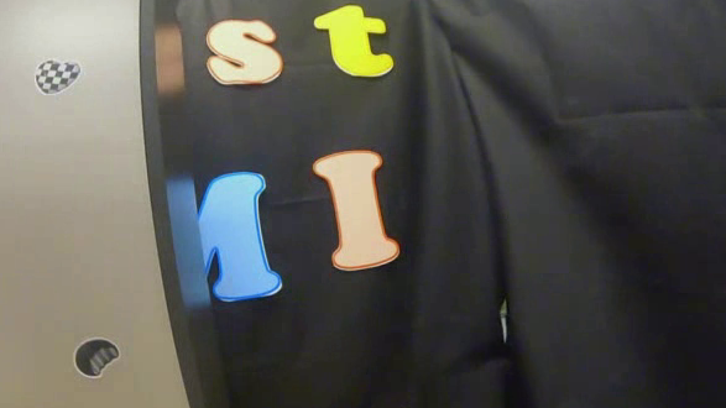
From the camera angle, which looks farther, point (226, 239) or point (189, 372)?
point (226, 239)

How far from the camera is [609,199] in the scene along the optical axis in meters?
0.71

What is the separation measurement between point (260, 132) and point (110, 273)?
631 mm

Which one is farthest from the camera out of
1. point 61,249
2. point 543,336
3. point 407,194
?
point 407,194

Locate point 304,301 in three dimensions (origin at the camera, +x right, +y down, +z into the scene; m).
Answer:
(-0.127, 0.245, 0.848)

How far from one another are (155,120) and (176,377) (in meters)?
0.29

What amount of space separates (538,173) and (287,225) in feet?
1.93

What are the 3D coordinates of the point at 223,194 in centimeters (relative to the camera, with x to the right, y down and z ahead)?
(-29.2, -2.8, 79.8)

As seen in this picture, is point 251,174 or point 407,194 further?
point 407,194

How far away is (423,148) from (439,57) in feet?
1.09

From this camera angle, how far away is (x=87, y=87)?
30.3 cm

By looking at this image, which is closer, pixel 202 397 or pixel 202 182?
pixel 202 397

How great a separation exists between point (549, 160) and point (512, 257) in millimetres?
266

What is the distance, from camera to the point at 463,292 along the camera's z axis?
93.2 centimetres

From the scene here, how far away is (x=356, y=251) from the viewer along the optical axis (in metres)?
0.91

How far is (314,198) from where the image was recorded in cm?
90.0

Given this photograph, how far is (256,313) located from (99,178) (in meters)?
0.58

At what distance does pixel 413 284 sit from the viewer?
959mm

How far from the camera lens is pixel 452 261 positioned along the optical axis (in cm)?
96.1

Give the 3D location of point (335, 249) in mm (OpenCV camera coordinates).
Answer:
(-61, 117, 898)

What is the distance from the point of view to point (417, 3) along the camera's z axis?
1.13 metres

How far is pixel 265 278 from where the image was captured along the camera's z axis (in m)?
0.81

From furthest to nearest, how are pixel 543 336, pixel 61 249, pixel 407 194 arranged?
pixel 407 194 → pixel 543 336 → pixel 61 249
